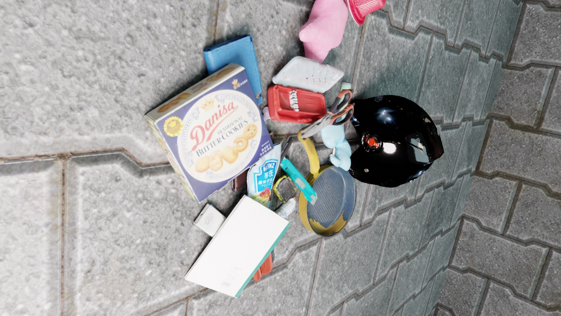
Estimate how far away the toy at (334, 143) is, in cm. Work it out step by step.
Edge pixels: (331, 125), (345, 170)
True size ≈ 11.9 cm
Apparent size = √((345 − 331)² + (170 − 125)²) = 47 px
Focal length ≈ 400 px
Depth = focal length × true size / apparent size = 400 × 11.9 / 47 = 101.3 cm
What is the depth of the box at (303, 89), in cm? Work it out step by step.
Edge pixels: (307, 58), (286, 122)
True size ≈ 14.9 cm
Apparent size = √((307 − 286)² + (122 − 58)²) = 67 px
Depth = focal length × true size / apparent size = 400 × 14.9 / 67 = 89.0 cm
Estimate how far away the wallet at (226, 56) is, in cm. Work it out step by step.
Edge pixels: (245, 34), (259, 104)
True size ≈ 13.1 cm
Apparent size = √((259 − 245)² + (104 − 34)²) = 71 px
Depth = focal length × true size / apparent size = 400 × 13.1 / 71 = 73.8 cm
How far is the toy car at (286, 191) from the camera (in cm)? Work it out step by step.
Edge pixels: (279, 178), (291, 198)
True size ≈ 5.6 cm
Apparent size = √((291 − 279)² + (198 − 178)²) = 23 px
Depth = focal length × true size / apparent size = 400 × 5.6 / 23 = 97.4 cm
